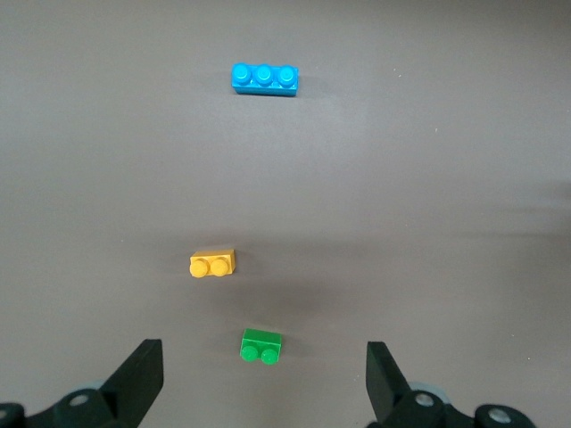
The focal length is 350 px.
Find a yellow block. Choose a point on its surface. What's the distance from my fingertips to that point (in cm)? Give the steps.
Where the fingertips would meet: at (266, 348), depth ~ 16.4 cm
Yellow block: at (219, 263), depth ~ 52.4 cm
Ahead = object depth - fingertip depth = 52.4 - 16.4 = 36.0 cm
Right of the fingertips ~ -9.4 cm
Down from the fingertips ~ 0.7 cm
Distance = sqrt(ahead**2 + right**2 + down**2) = sqrt(36.0**2 + (-9.4)**2 + 0.7**2) = 37.2 cm
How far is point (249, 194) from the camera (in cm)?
55.4
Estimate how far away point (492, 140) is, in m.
0.547
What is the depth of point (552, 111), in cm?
54.2
